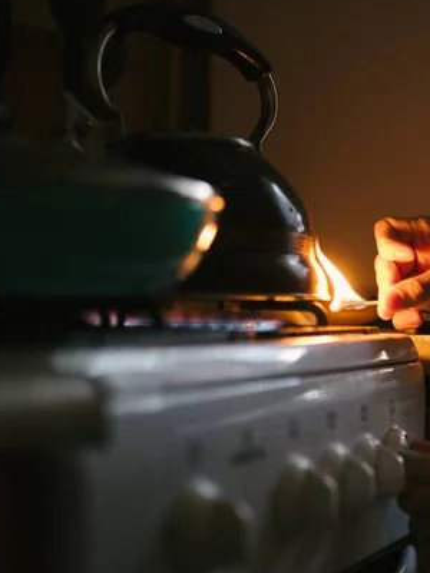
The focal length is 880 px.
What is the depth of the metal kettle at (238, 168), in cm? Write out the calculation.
Edges: (158, 3), (234, 295)
Real size ≈ 25.7 cm
Apparent size = √((234 - 158)² + (295 - 3)²) = 302 px
Distance = focal length · real size / apparent size = 880 · 25.7 / 302 = 74.9 cm
